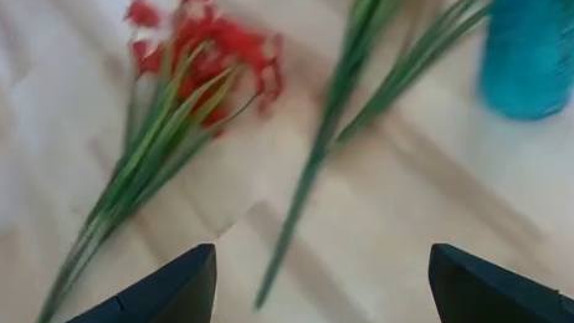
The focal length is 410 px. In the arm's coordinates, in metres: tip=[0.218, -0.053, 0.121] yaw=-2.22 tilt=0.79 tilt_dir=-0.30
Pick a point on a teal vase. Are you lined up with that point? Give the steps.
Teal vase: pixel (546, 32)
Where the gripper would land if it went straight down: (391, 309)
Offset right in the picture ~ 0.084 m
Offset up in the picture ~ 0.109 m
Picture right, in the arm's axes = (cos(yaw), sin(yaw)) = (cos(-2.22), sin(-2.22)) = (-0.605, -0.797)
Picture up, in the arm's axes = (-sin(yaw), cos(yaw)) = (0.797, -0.605)
Move = offset right * picture right + offset up * picture up = 0.084 * (-0.605, -0.797) + 0.109 * (0.797, -0.605) = (0.036, -0.133) m
Goal = tip + move = (0.218, -0.053) + (0.036, -0.133) = (0.254, -0.186) m
Length of the move = sqrt(0.036**2 + (-0.133)**2) = 0.138 m
Lined up (within 0.02 m)? 0.138 >= 0.02, so no
